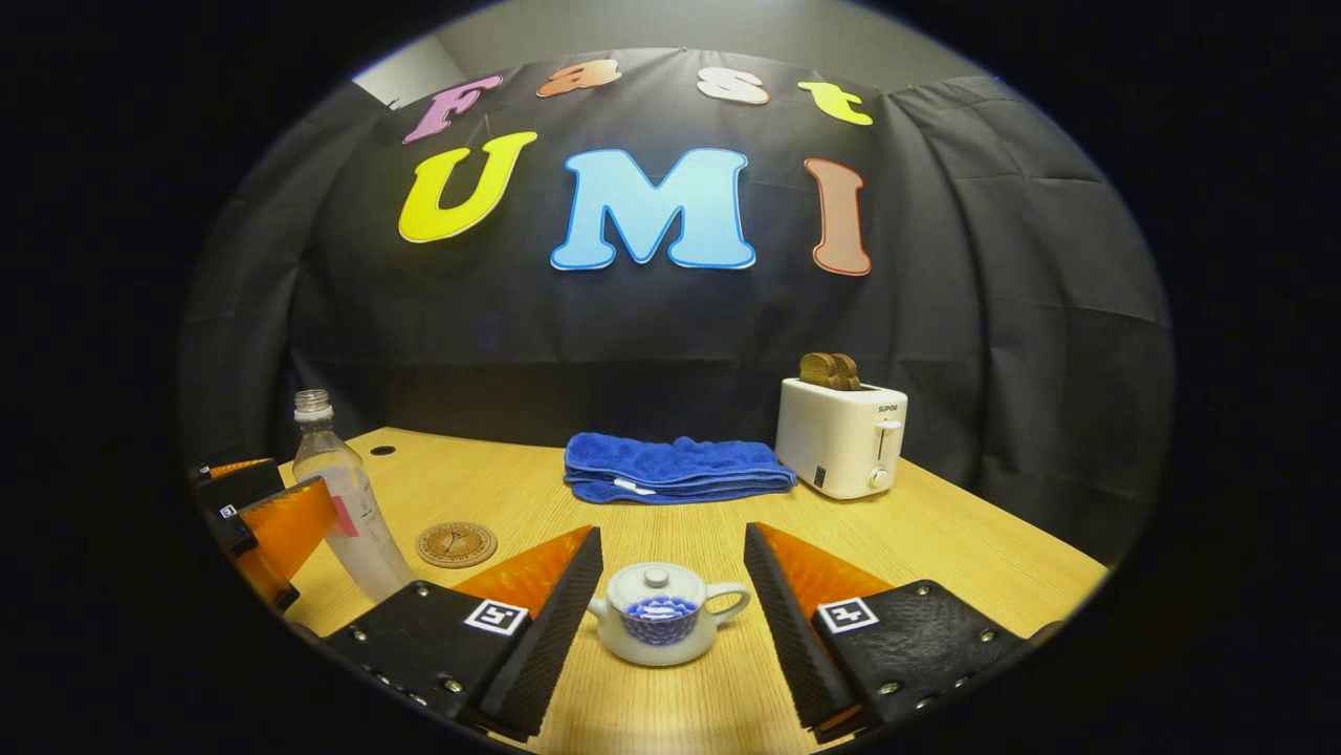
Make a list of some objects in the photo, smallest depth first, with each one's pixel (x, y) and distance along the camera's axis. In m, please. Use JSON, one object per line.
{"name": "white and blue teapot", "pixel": [651, 613], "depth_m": 0.138}
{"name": "round brown coaster", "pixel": [457, 544], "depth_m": 0.253}
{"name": "white toaster", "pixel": [844, 445], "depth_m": 0.386}
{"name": "blue towel", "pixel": [599, 468], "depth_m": 0.461}
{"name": "blue letter M", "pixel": [702, 187], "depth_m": 0.560}

